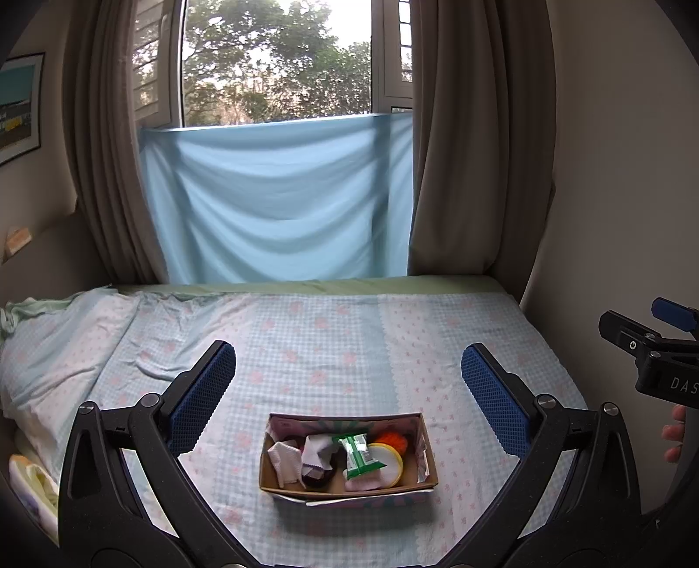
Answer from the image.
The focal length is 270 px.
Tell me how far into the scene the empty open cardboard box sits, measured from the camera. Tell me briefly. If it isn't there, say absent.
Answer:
absent
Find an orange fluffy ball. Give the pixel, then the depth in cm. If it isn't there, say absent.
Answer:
x=392, y=441, 46 cm
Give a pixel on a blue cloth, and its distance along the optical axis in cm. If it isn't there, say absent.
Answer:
x=275, y=209, 113 cm
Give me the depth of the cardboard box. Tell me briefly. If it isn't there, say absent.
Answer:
It's 40 cm away.
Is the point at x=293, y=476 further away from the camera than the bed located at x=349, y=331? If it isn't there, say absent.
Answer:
No.
